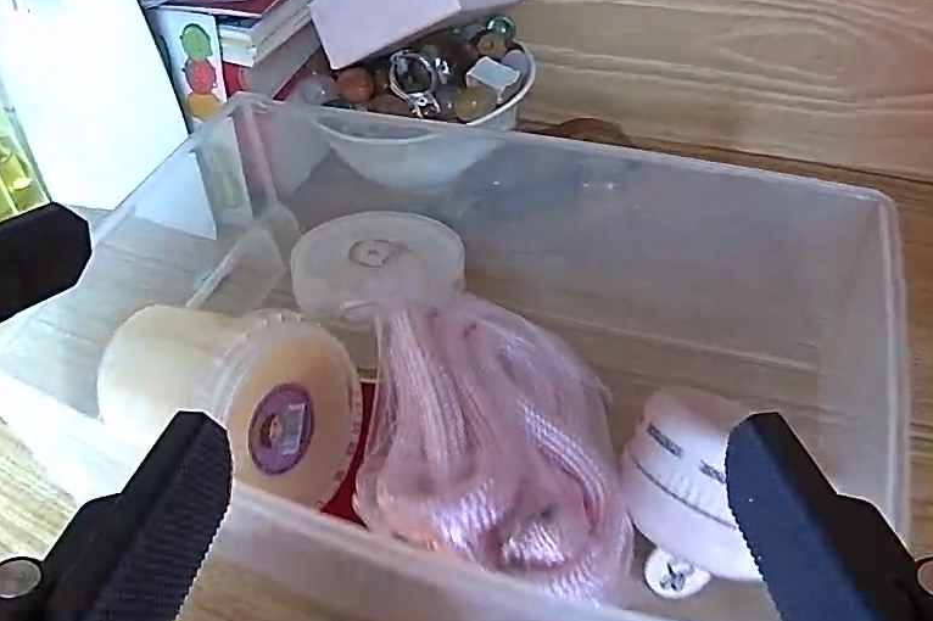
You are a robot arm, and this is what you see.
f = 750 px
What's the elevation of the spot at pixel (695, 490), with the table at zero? 5.8 centimetres
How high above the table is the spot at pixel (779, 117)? 2.1 centimetres
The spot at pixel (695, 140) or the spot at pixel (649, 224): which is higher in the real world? the spot at pixel (649, 224)
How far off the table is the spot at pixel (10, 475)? 0.0 centimetres
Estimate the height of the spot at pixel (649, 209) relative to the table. 5.2 centimetres
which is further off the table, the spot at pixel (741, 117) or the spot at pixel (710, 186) the spot at pixel (710, 186)
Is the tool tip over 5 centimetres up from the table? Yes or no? yes
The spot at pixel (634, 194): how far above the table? 5.8 centimetres
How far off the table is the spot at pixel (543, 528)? 5.3 centimetres
